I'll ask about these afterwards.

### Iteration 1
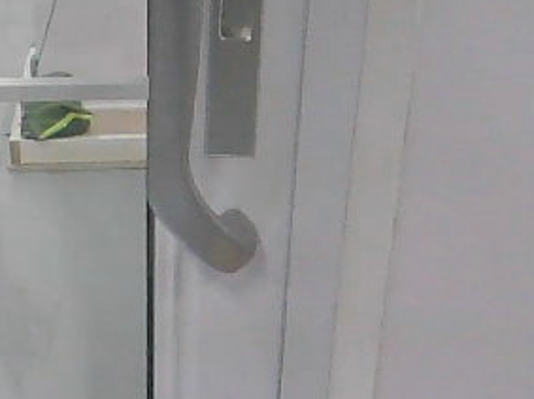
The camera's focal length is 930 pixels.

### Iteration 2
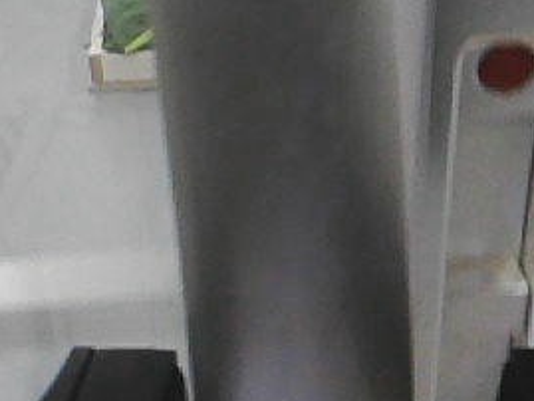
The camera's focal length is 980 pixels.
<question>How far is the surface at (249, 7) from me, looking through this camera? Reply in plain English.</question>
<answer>From the viewpoint of this photo, the surface at (249, 7) is 3.5 inches away.</answer>
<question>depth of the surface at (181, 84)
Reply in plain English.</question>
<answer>In camera coordinates, the surface at (181, 84) has a depth of 3.7 inches.</answer>
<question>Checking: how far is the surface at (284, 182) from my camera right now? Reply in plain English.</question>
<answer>The scene depth at the surface at (284, 182) is 3.8 inches.</answer>
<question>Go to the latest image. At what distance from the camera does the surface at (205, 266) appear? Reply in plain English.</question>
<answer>The surface at (205, 266) lies at roughly 4.1 inches from the camera.</answer>
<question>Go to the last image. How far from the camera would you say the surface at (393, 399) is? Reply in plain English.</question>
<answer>As far as I can tell, the surface at (393, 399) is 4.3 inches from the camera.</answer>
